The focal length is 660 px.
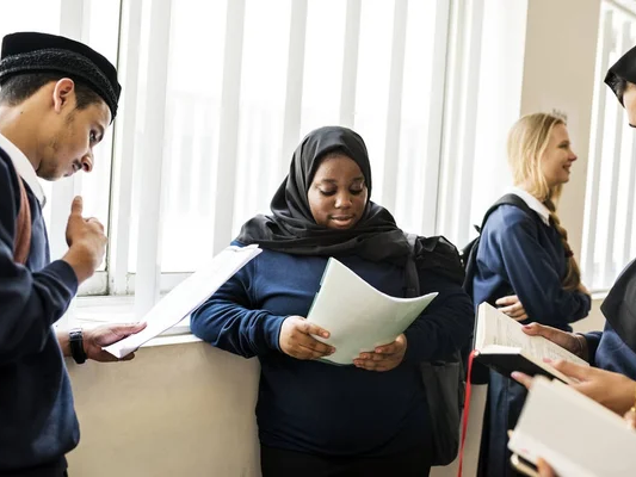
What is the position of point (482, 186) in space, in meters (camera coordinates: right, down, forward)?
(0.76, -0.24, 3.03)

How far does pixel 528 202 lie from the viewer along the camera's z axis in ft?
7.86

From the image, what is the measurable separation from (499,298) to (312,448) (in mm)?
1021

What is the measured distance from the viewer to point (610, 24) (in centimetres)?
377

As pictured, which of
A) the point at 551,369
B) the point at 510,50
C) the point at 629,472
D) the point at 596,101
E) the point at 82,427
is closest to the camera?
the point at 629,472

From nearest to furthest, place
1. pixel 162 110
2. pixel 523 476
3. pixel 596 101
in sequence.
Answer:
pixel 162 110, pixel 523 476, pixel 596 101

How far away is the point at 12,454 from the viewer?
1.04m

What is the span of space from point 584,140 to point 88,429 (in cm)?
292

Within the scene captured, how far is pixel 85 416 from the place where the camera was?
1.53 m

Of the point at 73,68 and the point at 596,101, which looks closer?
the point at 73,68

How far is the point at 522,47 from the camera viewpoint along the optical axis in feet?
9.62

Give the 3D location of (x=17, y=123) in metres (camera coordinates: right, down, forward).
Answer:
(-0.52, -0.20, 1.16)

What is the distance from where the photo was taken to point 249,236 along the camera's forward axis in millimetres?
1836

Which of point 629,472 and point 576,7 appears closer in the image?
point 629,472

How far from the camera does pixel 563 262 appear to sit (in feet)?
8.14

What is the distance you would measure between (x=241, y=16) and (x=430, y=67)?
1127 millimetres

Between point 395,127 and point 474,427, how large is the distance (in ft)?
4.25

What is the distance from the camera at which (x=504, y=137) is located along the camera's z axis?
9.91 feet

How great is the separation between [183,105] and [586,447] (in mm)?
1519

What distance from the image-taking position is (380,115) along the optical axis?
2.57 metres

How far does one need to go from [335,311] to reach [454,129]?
66.4 inches

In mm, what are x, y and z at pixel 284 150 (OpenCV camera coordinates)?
(-108, -283, 2129)

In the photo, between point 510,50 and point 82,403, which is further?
point 510,50
